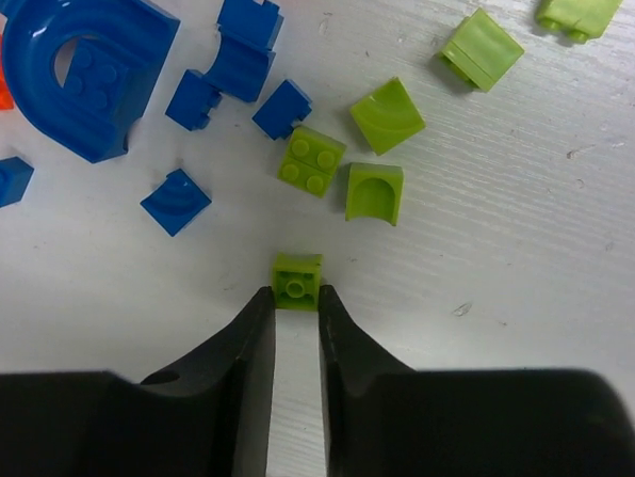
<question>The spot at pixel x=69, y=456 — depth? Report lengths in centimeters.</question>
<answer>3.0</answer>
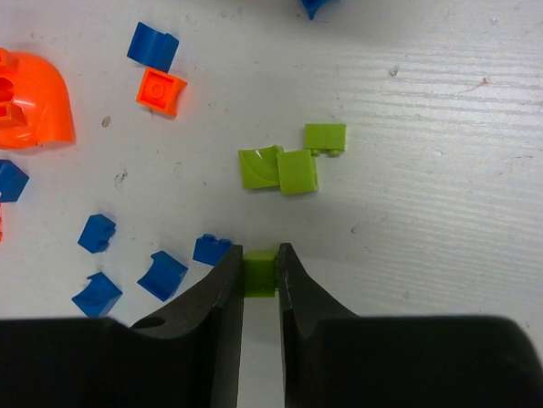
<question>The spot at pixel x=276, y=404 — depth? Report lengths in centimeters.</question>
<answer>16.1</answer>
